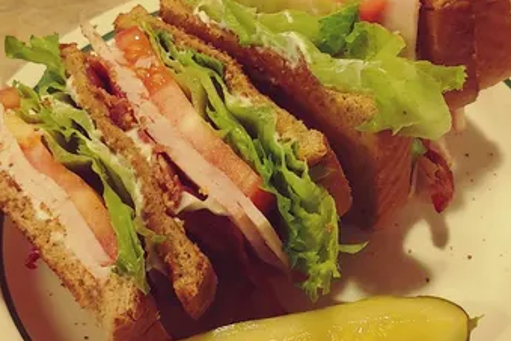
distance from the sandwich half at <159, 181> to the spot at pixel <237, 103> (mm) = 39
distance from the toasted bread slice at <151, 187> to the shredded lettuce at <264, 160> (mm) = 38
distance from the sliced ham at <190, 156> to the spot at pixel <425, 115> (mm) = 78
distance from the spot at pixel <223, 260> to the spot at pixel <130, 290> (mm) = 50
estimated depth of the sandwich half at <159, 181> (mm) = 426
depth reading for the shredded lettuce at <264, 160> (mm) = 421
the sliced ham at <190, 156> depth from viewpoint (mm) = 431
